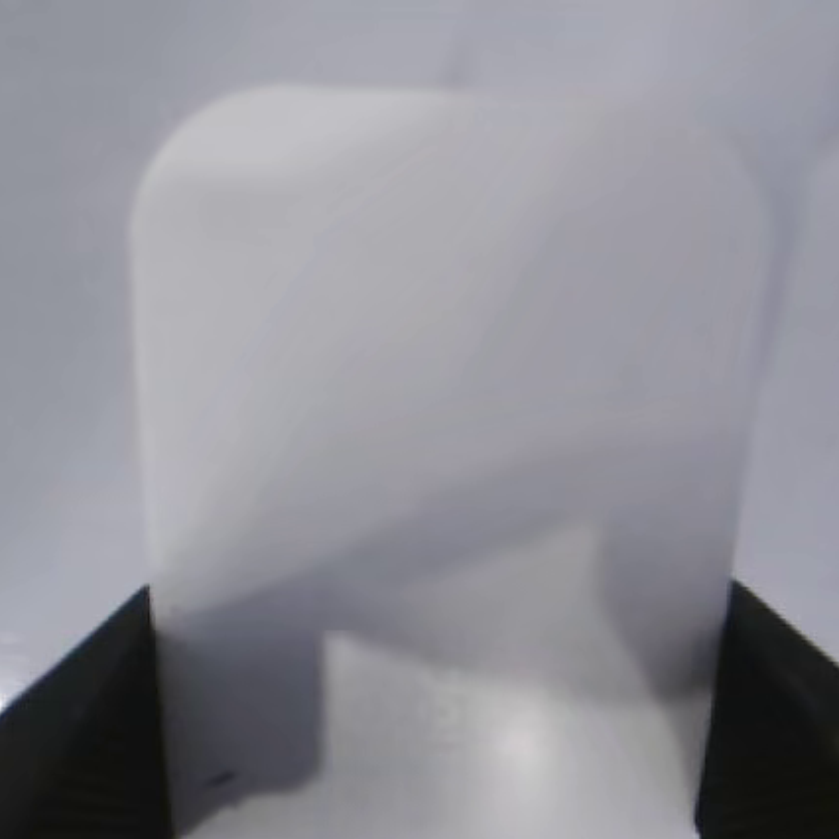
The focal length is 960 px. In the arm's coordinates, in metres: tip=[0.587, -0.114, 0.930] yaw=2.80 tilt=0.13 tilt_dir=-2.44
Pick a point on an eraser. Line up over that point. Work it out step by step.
Eraser: pixel (451, 453)
Going straight down, the gripper lands at: (434, 639)
Offset right in the picture ≈ 0.000 m
Offset up in the picture ≈ 0.030 m
Picture right, in the arm's axes = (cos(yaw), sin(yaw)) = (cos(2.80), sin(2.80)) = (-0.942, 0.335)
Picture up, in the arm's axes = (-sin(yaw), cos(yaw)) = (-0.335, -0.942)
Move = offset right × picture right + offset up × picture up = 0.000 × (-0.942, 0.335) + 0.030 × (-0.335, -0.942) = (-0.010, -0.028) m
Goal = tip + move = (0.587, -0.114) + (-0.010, -0.028) = (0.577, -0.142) m
Distance to move = √((-0.010)² + (-0.028)²) = 0.030 m
Lined up already (within 0.02 m)? 0.030 ≥ 0.02, so no
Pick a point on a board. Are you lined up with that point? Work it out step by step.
Board: pixel (450, 394)
Going straight down, the gripper lands at: (434, 639)
Offset right in the picture ≈ 0.000 m
Offset up in the picture ≈ 0.036 m
Picture right, in the arm's axes = (cos(yaw), sin(yaw)) = (cos(2.80), sin(2.80)) = (-0.942, 0.335)
Picture up, in the arm's axes = (-sin(yaw), cos(yaw)) = (-0.335, -0.942)
Move = offset right × picture right + offset up × picture up = 0.000 × (-0.942, 0.335) + 0.036 × (-0.335, -0.942) = (-0.012, -0.034) m
Goal = tip + move = (0.587, -0.114) + (-0.012, -0.034) = (0.575, -0.148) m
Distance to move = √((-0.012)² + (-0.034)²) = 0.036 m
Lined up (within 0.02 m)? 0.036 ≥ 0.02, so no
